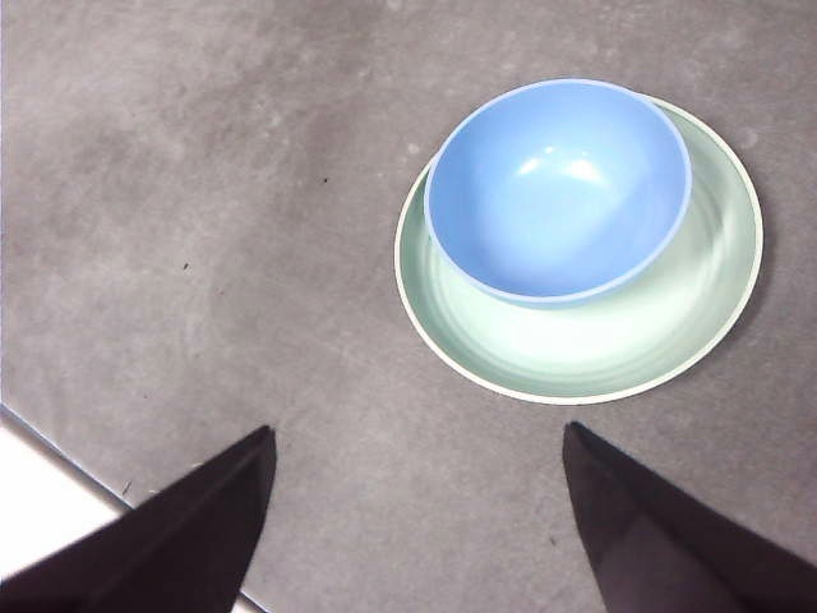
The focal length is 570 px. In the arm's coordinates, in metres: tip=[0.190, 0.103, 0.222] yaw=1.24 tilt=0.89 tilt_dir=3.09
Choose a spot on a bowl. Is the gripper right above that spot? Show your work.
Bowl: at (557, 192)
Going straight down, the gripper lands at: (544, 535)
Gap right in the picture ≈ 0.029 m
Gap up in the picture ≈ 0.200 m
Picture right, in the arm's axes = (cos(yaw), sin(yaw)) = (cos(1.24), sin(1.24)) = (0.325, 0.946)
Picture up, in the arm's axes = (-sin(yaw), cos(yaw)) = (-0.946, 0.325)
Move = gap right * picture right + gap up * picture up = 0.029 * (0.325, 0.946) + 0.200 * (-0.946, 0.325) = (-0.180, 0.092) m
New position = tip + move = (0.190, 0.103) + (-0.180, 0.092) = (0.010, 0.195) m
Distance to move = sqrt((-0.180)^2 + 0.092^2) = 0.202 m
Lined up (within 0.02 m)? 0.202 >= 0.02, so no
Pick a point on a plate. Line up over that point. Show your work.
Plate: at (612, 337)
Going straight down, the gripper lands at: (544, 535)
Gap right in the picture ≈ 0.047 m
Gap up in the picture ≈ 0.100 m
Picture right, in the arm's axes = (cos(yaw), sin(yaw)) = (cos(1.24), sin(1.24)) = (0.325, 0.946)
Picture up, in the arm's axes = (-sin(yaw), cos(yaw)) = (-0.946, 0.325)
Move = gap right * picture right + gap up * picture up = 0.047 * (0.325, 0.946) + 0.100 * (-0.946, 0.325) = (-0.079, 0.077) m
New position = tip + move = (0.190, 0.103) + (-0.079, 0.077) = (0.111, 0.180) m
Distance to move = sqrt((-0.079)^2 + 0.077^2) = 0.110 m
Lined up before moving (within 0.02 m)? 0.110 >= 0.02, so no
